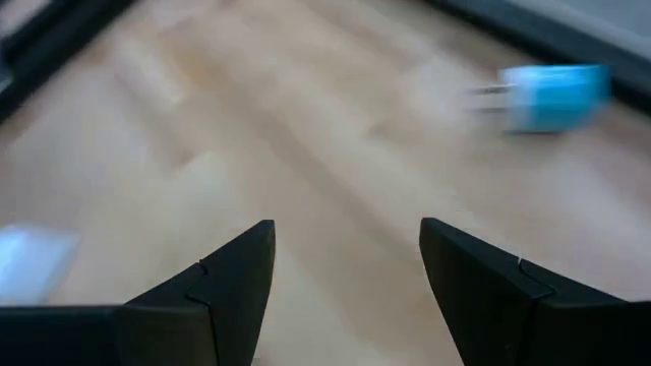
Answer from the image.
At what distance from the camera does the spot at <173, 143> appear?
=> Maybe 25.1 cm.
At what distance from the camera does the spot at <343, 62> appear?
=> Maybe 23.5 cm.
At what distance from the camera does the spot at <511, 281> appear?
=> Maybe 6.4 cm.
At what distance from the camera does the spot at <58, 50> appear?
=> Maybe 32.2 cm.
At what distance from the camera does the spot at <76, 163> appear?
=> Maybe 27.3 cm.
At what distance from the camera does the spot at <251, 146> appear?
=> Maybe 23.0 cm.
